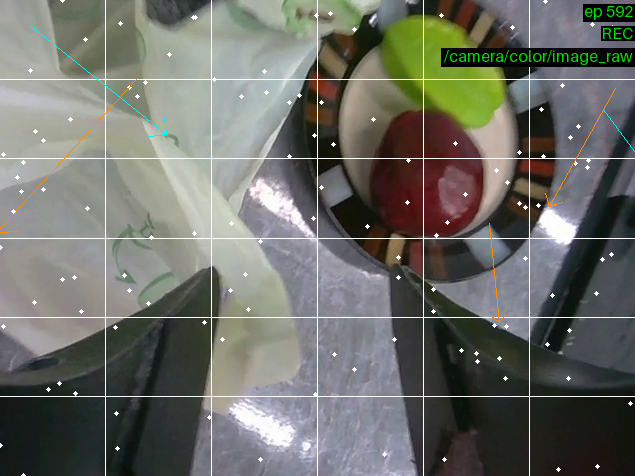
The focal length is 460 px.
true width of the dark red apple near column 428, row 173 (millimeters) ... 70
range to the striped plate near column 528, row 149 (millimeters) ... 371
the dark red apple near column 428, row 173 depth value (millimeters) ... 277
